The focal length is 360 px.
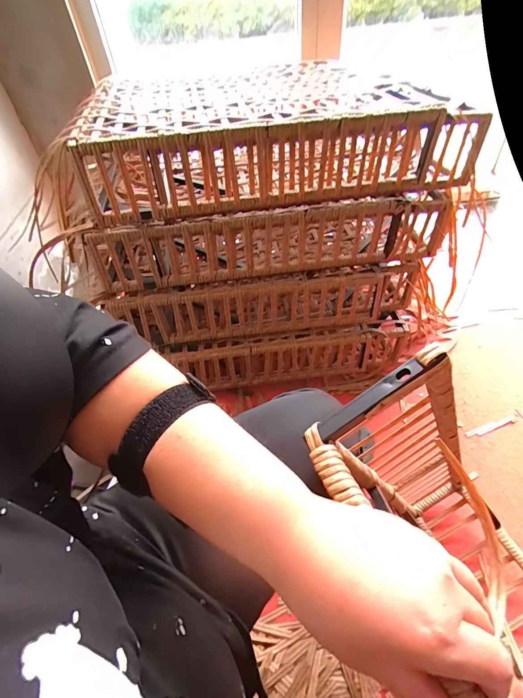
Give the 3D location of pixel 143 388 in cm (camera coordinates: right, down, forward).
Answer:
(-7.6, 2.5, 23.0)

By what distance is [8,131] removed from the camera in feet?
3.983

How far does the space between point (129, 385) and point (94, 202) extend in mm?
516

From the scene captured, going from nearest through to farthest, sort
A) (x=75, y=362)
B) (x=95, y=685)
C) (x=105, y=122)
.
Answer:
(x=95, y=685) < (x=75, y=362) < (x=105, y=122)

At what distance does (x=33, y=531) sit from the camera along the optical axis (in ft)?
0.586

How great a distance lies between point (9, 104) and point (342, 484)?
1.571 meters

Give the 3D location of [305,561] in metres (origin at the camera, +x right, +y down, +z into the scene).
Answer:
(0.023, 0.111, 0.186)

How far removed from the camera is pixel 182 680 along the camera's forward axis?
229mm

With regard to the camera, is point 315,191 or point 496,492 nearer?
point 315,191

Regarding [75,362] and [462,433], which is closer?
[75,362]

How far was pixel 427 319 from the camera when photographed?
1084 mm

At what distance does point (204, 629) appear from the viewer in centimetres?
28.0

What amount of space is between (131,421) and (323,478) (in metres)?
0.147

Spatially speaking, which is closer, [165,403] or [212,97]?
[165,403]

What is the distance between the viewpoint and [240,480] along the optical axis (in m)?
0.204

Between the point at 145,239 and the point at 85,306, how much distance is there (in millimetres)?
476

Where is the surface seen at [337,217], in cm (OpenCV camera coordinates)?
(15.3, -26.4, 71.3)

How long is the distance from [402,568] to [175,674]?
0.552 feet

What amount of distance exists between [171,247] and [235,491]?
1.999 feet

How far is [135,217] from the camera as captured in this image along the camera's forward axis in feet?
2.123

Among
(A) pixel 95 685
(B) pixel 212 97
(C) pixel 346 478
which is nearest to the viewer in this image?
(A) pixel 95 685

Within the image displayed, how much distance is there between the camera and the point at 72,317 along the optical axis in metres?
0.239

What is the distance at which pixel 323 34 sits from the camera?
1125 millimetres
